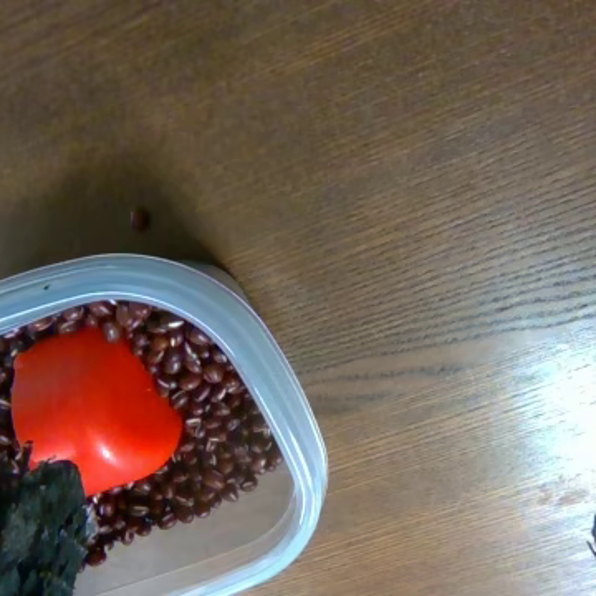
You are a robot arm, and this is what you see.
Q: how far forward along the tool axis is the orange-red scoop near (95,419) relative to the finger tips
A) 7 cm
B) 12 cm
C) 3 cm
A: A
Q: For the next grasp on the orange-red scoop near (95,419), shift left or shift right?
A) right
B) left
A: B
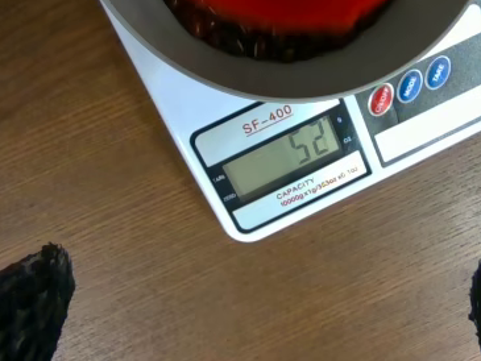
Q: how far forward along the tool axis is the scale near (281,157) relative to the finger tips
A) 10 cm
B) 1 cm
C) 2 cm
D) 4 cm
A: A
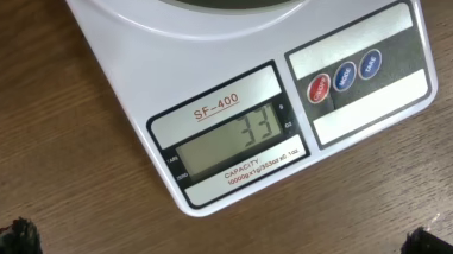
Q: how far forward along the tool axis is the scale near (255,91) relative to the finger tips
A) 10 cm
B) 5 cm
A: A
